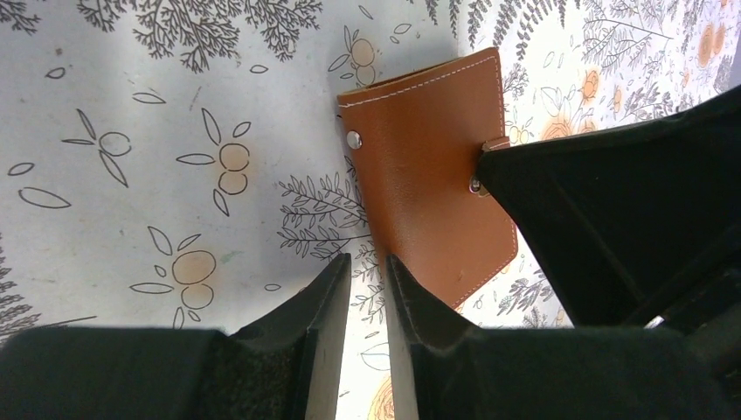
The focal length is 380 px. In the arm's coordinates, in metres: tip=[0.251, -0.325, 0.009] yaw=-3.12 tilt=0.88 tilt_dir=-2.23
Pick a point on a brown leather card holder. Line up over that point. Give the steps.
Brown leather card holder: pixel (423, 118)
Where the gripper would land: (356, 256)
Gap right in the picture: about 0.019 m
Gap up in the picture: about 0.055 m
Picture right, in the arm's axes = (cos(yaw), sin(yaw)) = (cos(-3.12), sin(-3.12)) = (-1.000, -0.022)
Picture up, in the arm's axes = (-sin(yaw), cos(yaw)) = (0.022, -1.000)
Move = gap right * picture right + gap up * picture up = 0.019 * (-1.000, -0.022) + 0.055 * (0.022, -1.000) = (-0.018, -0.055) m
Target = tip + move = (0.251, -0.325) + (-0.018, -0.055) = (0.233, -0.380) m
Distance to move = sqrt((-0.018)^2 + (-0.055)^2) = 0.058 m
Already lined up (within 0.02 m)? 0.058 >= 0.02, so no
